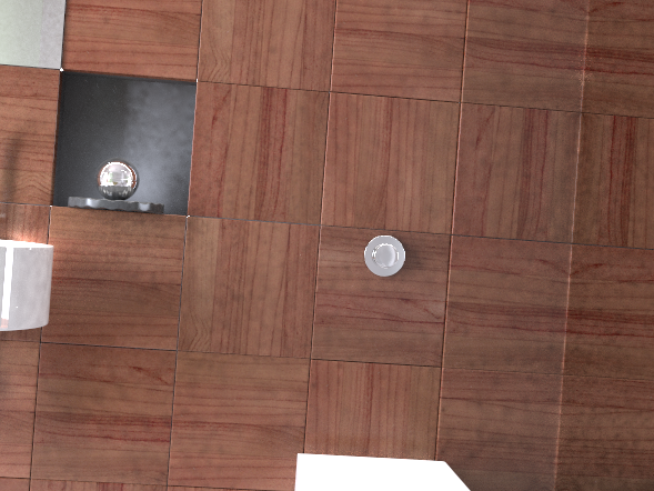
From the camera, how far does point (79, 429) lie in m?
2.29

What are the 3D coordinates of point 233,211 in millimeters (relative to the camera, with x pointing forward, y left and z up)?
(2316, 220, 80)

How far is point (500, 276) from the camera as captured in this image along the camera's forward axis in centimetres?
238

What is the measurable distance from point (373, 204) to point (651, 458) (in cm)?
84

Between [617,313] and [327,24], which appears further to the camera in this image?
[327,24]

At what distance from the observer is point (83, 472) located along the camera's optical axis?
2294 millimetres

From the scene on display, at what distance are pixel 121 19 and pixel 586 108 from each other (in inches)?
44.1

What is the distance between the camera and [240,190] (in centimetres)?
232

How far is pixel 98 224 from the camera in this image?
7.49ft

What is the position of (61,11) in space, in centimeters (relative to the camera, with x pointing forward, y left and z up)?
(226, 62, 54)

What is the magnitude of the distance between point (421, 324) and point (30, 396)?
93 cm

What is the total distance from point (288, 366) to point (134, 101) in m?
0.74

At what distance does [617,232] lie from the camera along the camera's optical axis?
2.13 meters

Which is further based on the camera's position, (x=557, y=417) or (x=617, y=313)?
(x=557, y=417)

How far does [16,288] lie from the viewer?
1.94 metres

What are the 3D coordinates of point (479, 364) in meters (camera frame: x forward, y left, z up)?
(2.38, -0.36, -0.29)

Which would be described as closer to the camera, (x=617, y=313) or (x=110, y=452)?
(x=617, y=313)

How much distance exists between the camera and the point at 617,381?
6.84 feet

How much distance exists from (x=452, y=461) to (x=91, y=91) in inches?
49.2

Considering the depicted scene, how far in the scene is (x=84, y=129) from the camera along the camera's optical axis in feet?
7.83

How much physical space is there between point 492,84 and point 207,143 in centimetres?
70
